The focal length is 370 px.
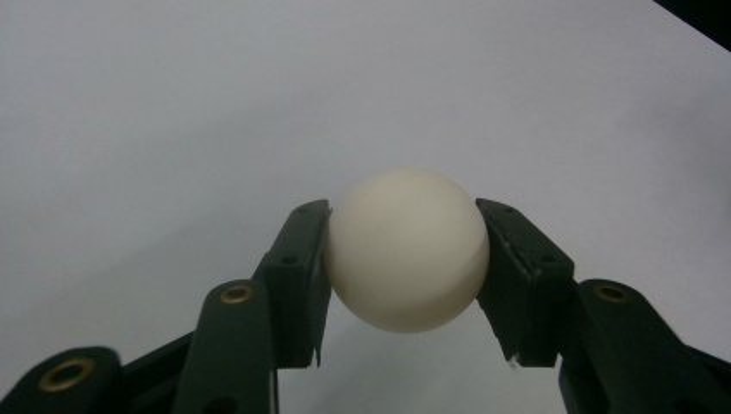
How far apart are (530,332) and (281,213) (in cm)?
13.6

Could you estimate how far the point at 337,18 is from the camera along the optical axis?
268mm

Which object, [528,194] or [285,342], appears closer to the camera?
[285,342]

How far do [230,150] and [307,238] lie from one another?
13.4 cm

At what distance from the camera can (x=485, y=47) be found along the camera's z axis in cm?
28.8

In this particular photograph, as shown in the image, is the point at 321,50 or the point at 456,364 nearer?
the point at 456,364

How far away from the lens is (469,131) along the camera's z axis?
0.784ft

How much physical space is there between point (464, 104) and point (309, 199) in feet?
0.427

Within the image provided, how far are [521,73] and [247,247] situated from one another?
0.238 m

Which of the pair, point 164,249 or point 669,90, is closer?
point 164,249

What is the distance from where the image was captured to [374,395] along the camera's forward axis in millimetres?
152

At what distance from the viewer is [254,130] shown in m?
0.205

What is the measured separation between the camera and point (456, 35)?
28.8 centimetres

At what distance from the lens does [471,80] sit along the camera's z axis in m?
0.265

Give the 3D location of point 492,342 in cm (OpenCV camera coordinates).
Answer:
(6.0, 6.4, 17.4)

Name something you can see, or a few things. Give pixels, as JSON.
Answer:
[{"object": "ball", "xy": [407, 249]}]

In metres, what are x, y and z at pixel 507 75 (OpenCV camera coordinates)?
(0.107, -0.098, 0.277)

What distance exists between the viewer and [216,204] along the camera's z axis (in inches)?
7.04
